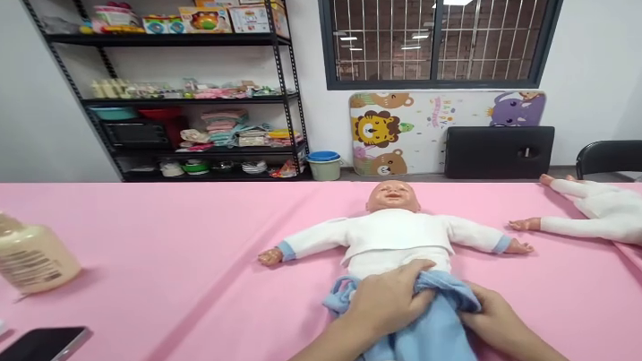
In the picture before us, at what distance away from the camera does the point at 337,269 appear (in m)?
0.508

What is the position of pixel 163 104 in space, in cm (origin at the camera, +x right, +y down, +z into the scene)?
(-114.8, -77.0, 241.6)

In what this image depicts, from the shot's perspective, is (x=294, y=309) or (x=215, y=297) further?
(x=215, y=297)

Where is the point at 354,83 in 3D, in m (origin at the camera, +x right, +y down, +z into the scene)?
(0.261, -0.978, 2.139)

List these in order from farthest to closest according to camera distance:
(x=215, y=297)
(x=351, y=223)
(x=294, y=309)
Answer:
(x=351, y=223)
(x=215, y=297)
(x=294, y=309)

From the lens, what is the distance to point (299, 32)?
212.7 centimetres

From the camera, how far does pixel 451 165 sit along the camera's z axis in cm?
235.1

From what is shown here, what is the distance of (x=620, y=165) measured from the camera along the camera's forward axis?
992mm

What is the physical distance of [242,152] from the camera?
2572mm

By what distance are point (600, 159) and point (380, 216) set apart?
3.994 ft

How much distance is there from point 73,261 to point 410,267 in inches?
24.11

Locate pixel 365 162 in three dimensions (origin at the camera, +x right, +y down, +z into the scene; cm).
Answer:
(37.8, -19.8, 234.6)

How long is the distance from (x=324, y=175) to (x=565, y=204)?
1884 mm

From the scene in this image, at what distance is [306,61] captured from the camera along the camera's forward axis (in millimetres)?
2159

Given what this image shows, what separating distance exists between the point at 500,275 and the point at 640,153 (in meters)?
1.175

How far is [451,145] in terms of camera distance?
2.241m

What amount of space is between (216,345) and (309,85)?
223.1 cm

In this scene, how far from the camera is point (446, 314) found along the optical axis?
0.996ft

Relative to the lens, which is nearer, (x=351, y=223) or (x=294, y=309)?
(x=294, y=309)

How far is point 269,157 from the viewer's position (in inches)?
97.82

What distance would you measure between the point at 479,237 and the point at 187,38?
2454 millimetres

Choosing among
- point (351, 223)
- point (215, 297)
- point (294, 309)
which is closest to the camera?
point (294, 309)
